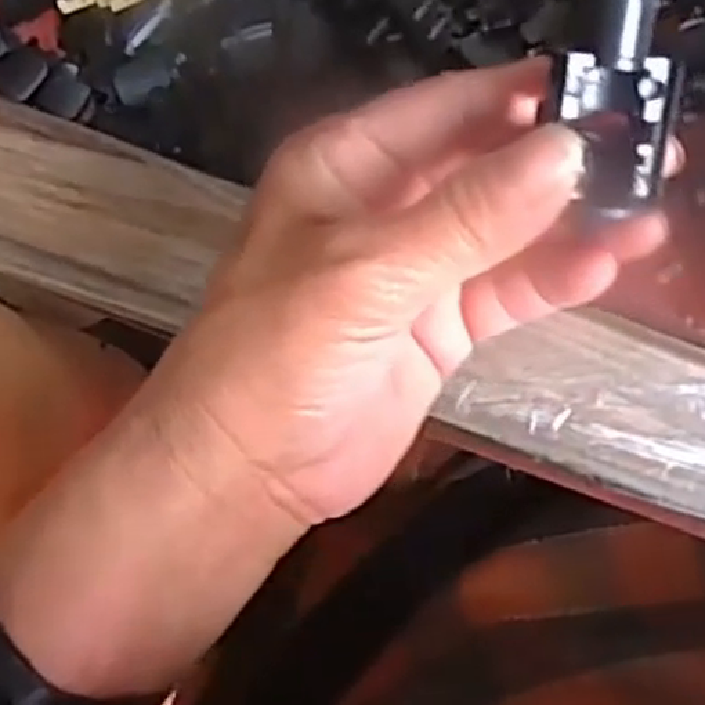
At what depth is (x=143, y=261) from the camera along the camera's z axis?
28.3 centimetres

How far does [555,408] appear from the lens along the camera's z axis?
273mm

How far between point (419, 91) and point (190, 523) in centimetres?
10.3

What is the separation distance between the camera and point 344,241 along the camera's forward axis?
20.0 cm

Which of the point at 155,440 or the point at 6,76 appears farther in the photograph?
the point at 6,76

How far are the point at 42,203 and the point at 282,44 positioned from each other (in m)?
0.081

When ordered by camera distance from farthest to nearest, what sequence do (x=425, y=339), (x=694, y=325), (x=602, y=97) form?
(x=694, y=325)
(x=425, y=339)
(x=602, y=97)

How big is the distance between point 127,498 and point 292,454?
0.034 metres

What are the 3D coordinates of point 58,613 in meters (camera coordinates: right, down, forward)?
(-0.060, 0.052, 0.216)

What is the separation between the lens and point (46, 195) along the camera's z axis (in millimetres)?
288

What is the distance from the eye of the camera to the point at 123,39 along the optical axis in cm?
30.0

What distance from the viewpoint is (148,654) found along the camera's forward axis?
0.226m

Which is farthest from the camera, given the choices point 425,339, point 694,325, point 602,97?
point 694,325

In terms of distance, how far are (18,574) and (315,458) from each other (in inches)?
2.58

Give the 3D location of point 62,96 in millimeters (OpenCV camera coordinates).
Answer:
(-86, -76, 303)

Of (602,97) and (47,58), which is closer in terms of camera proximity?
(602,97)

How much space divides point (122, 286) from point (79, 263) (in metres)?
0.014

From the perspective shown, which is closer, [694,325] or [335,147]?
[335,147]

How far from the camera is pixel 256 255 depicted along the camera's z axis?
211 mm

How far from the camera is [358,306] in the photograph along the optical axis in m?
0.198

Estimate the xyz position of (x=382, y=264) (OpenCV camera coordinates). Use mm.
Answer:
(6, -17, 197)

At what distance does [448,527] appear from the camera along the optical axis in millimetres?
364

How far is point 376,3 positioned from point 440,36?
20mm
